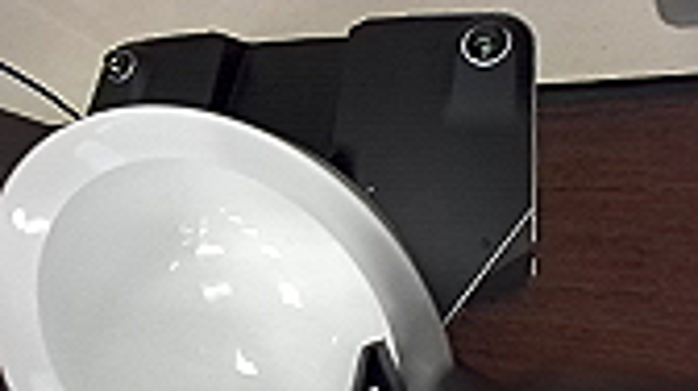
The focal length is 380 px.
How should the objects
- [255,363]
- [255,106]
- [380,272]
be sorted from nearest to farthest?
[380,272] → [255,363] → [255,106]

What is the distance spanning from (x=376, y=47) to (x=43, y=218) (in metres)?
0.408

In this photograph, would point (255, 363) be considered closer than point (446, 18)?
Yes

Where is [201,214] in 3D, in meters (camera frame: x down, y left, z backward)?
(0.008, 0.060, -0.153)

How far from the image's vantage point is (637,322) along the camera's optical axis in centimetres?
58.1

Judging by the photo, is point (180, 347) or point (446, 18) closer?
point (180, 347)

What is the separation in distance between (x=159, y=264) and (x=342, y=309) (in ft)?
0.267

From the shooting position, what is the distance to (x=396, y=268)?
0.422ft

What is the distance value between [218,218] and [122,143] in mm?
44

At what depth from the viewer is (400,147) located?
1.412 feet

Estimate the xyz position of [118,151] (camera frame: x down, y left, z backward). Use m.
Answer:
(-0.016, 0.087, -0.141)

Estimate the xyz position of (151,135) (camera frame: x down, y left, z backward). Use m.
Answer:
(-0.022, 0.072, -0.138)

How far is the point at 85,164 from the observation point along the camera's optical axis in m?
0.144

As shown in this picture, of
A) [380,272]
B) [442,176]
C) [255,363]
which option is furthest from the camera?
[442,176]

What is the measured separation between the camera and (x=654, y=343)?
1.873ft

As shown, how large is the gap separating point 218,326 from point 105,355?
0.053 metres

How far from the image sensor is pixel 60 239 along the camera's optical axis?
0.154 metres

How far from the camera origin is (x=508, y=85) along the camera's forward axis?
1.367 feet

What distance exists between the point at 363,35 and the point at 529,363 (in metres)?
0.569

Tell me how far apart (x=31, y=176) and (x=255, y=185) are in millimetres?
91

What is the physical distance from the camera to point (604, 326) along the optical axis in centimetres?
59.0

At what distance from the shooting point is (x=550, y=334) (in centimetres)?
60.9
